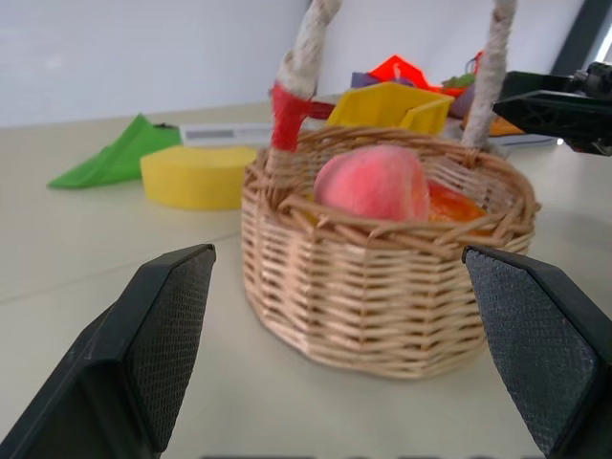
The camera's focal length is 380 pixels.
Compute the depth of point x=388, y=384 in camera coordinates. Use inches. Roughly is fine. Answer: about 8 inches
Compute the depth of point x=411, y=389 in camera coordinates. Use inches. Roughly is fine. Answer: about 8 inches
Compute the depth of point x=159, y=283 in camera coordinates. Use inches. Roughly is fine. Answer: about 3 inches
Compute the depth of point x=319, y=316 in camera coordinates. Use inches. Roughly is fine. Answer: about 8 inches
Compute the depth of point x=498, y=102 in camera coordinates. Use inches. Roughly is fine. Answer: about 10 inches
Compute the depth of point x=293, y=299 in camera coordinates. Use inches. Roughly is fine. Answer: about 9 inches
